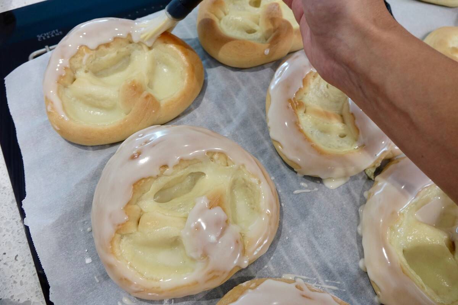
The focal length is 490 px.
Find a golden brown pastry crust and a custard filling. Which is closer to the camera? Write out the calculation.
Golden brown pastry crust: pixel (136, 99), depth ~ 38.1 cm
Custard filling: pixel (173, 210), depth ~ 33.8 cm
Depths: 33.8 < 38.1
Closer to the camera: custard filling
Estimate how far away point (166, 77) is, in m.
0.41
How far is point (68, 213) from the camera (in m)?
0.36
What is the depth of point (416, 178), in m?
0.37
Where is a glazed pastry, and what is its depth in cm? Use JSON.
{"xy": [181, 212], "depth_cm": 33.6}
